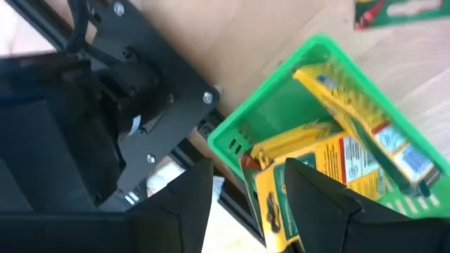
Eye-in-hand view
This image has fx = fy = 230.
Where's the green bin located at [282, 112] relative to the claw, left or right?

right

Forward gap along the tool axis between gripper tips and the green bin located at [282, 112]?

10.8 centimetres

